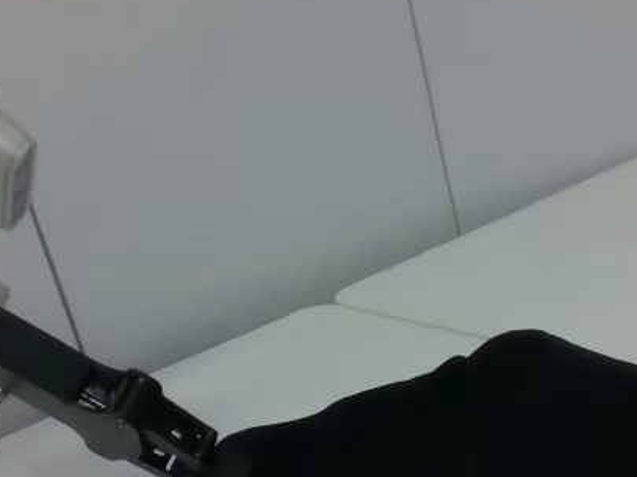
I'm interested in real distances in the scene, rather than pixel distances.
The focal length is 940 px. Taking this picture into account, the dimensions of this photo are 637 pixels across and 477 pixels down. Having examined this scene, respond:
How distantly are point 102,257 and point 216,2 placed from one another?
24.5cm

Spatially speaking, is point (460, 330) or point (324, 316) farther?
point (324, 316)

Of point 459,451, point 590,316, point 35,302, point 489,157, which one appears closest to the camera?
point 459,451

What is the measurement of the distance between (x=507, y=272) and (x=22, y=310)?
40.9 cm

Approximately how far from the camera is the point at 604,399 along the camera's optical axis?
529 mm

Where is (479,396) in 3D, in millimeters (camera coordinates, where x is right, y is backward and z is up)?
(97, -568, -95)

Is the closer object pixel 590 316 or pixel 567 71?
pixel 590 316

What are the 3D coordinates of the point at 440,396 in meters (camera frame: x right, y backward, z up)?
(0.074, -0.574, -0.096)

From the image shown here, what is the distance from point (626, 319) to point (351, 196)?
35.2 cm

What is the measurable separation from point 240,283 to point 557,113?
395 mm

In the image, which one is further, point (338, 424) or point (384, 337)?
point (384, 337)

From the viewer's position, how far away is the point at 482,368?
60.0cm

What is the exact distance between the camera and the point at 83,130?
2.643ft

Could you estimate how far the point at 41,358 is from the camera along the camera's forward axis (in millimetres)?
480

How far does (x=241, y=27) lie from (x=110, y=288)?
0.855 ft

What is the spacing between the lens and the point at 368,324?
2.515ft

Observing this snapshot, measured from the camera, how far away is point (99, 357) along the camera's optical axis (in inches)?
32.74

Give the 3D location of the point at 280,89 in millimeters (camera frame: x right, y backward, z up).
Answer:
(-35, -881, 137)

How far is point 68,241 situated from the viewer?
80.9 centimetres

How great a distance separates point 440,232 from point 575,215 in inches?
5.32

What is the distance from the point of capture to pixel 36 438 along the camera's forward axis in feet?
2.320

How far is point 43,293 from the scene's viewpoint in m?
0.804

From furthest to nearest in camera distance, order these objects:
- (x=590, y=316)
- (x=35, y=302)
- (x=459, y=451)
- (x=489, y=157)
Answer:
1. (x=489, y=157)
2. (x=35, y=302)
3. (x=590, y=316)
4. (x=459, y=451)
